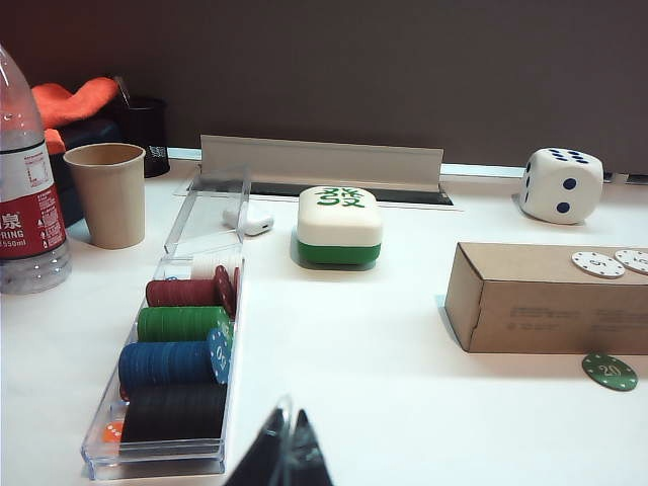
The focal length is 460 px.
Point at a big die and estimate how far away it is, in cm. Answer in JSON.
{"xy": [561, 184], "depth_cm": 58.7}
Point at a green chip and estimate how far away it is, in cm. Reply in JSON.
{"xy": [611, 371], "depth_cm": 35.6}
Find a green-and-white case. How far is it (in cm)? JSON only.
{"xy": [338, 226], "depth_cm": 44.4}
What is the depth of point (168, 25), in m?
0.642
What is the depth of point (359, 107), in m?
0.700
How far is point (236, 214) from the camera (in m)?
0.543
